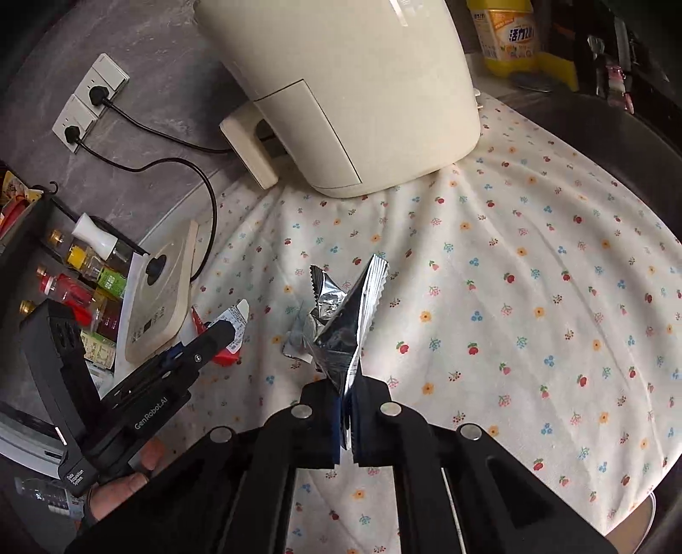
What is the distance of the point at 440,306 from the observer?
166mm

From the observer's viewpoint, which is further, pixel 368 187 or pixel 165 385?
pixel 368 187

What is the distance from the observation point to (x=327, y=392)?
93mm

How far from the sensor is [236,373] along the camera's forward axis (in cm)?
21.6

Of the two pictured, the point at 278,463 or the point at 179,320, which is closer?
the point at 278,463

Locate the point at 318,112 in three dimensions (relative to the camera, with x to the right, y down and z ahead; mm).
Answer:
(-17, -136, 164)

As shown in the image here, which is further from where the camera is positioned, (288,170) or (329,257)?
(288,170)

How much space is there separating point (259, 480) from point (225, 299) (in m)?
0.250

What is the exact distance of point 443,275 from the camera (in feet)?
0.571

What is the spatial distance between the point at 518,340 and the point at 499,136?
22.0 cm

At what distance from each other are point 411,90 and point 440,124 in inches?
1.68

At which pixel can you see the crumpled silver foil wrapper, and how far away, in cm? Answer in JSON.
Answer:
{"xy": [348, 323], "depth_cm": 10.2}

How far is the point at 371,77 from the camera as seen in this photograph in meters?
0.140

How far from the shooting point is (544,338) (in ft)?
0.406

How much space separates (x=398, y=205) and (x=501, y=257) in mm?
102

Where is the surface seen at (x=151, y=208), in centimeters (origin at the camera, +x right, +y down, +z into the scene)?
(-36.5, -16.2, 38.9)

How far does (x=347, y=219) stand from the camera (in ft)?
0.793

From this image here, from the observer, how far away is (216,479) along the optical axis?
0.049m
